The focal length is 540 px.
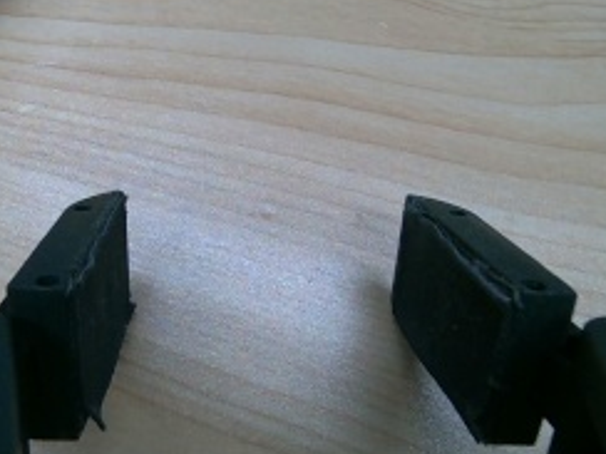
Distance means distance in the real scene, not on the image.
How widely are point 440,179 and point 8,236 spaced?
0.097m

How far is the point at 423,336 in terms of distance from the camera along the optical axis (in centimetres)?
8.9

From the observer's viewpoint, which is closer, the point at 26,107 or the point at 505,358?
the point at 505,358

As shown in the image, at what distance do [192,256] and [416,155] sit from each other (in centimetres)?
5.8

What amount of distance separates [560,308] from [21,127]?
0.114 m

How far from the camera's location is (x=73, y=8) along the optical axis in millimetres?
141

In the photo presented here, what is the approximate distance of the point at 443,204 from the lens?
9.3 centimetres

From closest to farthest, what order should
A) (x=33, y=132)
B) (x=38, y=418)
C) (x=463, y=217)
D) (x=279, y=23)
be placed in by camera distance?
(x=38, y=418)
(x=463, y=217)
(x=33, y=132)
(x=279, y=23)

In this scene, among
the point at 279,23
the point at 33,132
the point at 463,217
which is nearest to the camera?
the point at 463,217

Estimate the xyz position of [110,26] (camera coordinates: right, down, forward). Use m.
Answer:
(-0.052, -0.055, 0.139)

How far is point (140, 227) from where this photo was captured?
0.113 m

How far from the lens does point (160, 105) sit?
129mm

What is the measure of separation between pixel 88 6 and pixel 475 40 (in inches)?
4.21

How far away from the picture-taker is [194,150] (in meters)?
0.124

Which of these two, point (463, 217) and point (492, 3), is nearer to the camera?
point (463, 217)

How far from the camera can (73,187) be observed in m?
0.115

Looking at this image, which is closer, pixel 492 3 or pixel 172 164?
pixel 172 164

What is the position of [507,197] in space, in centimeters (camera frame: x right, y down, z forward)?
(4.5, -0.7, 13.0)

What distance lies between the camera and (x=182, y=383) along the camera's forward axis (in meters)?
0.099

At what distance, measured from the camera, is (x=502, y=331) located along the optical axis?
72 millimetres

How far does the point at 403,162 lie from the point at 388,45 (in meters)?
0.038

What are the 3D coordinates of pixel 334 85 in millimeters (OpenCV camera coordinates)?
(7, -36, 139)

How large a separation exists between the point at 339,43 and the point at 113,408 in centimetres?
10.7
